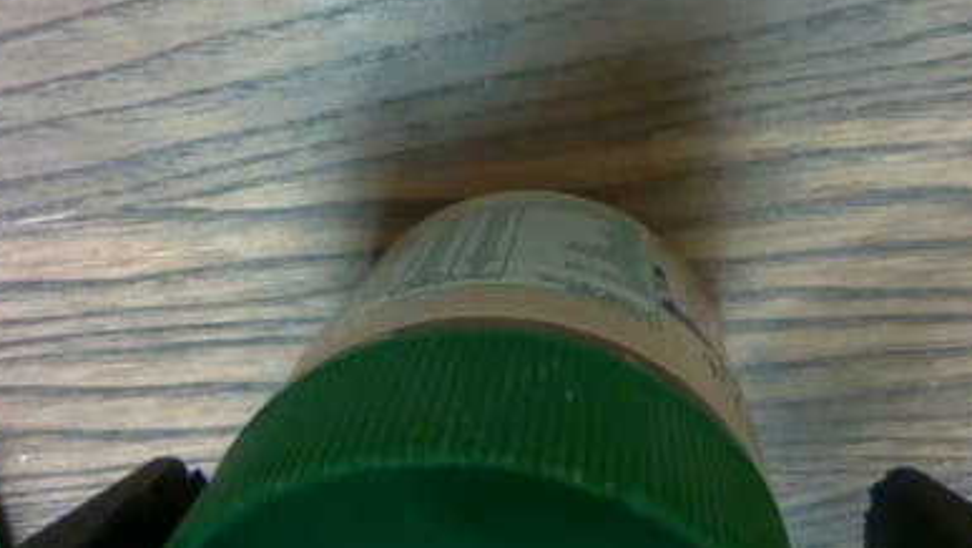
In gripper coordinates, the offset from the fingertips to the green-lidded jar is 5 mm to the left, 25 mm up and 25 mm back.
